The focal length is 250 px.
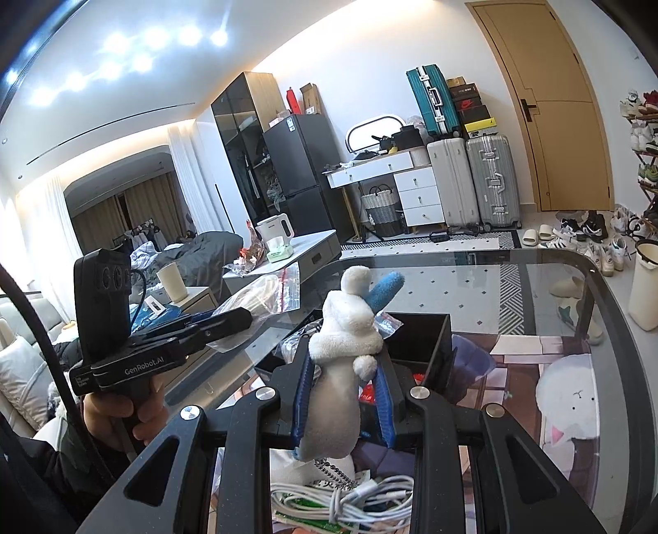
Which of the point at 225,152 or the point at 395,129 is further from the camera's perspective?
the point at 225,152

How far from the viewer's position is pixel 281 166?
2450mm

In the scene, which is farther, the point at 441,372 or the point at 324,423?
the point at 441,372

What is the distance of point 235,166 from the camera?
9.356 ft

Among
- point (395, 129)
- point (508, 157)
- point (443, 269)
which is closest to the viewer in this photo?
point (443, 269)

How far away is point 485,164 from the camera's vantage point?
1482 mm

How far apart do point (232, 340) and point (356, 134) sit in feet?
8.601

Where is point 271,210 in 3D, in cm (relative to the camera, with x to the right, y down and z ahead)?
(-86.3, -91.6, 294.1)

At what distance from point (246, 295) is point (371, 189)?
2283 millimetres

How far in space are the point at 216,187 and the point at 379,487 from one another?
390.2 cm

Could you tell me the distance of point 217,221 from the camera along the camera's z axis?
348.3 cm

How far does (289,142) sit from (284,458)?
263.7cm

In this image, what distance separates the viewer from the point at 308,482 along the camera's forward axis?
16.1 cm

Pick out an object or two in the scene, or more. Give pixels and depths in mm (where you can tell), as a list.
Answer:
- plush (343,361): 105 mm
- box (427,349)

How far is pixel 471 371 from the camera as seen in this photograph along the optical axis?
246mm

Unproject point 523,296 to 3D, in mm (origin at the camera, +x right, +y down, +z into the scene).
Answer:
(293, 19, 330)

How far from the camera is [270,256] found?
1336 mm

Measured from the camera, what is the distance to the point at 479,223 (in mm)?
1770
